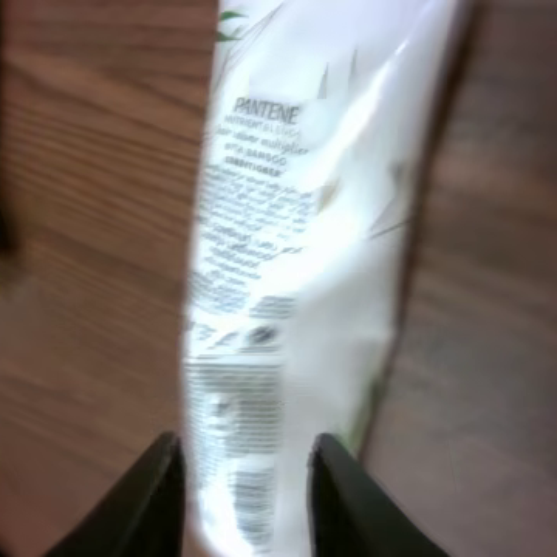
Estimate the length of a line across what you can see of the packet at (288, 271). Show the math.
Physical size ≈ 6.3 cm
Opposite edges: (191, 260), (400, 285)
Apparent size = √((400 - 191)² + (285 - 260)²) = 210 px
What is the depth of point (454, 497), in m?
0.17
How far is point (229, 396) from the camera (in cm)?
14.7
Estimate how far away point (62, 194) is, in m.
0.21
